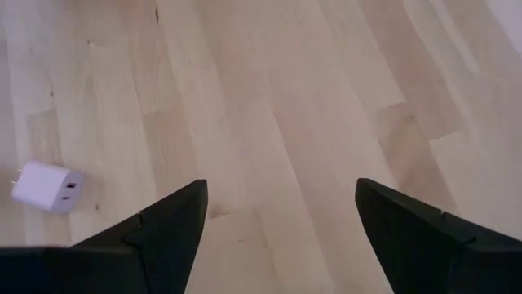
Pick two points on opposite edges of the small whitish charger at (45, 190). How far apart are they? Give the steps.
Real size ≈ 4.2 cm
Edges: (41, 209), (53, 165)
Size in pixels = √((53 - 41)² + (209 - 165)²) = 46 px
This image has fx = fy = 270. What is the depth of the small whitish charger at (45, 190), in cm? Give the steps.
Depth = focal length · real size / size in pixels = 270 · 4.2 / 46 = 24.7 cm
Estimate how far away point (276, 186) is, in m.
0.271
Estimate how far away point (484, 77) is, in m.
0.290
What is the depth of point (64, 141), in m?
0.291
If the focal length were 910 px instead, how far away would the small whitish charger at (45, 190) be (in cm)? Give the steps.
Depth = focal length · real size / size in pixels = 910 · 4.2 / 46 = 83.1 cm
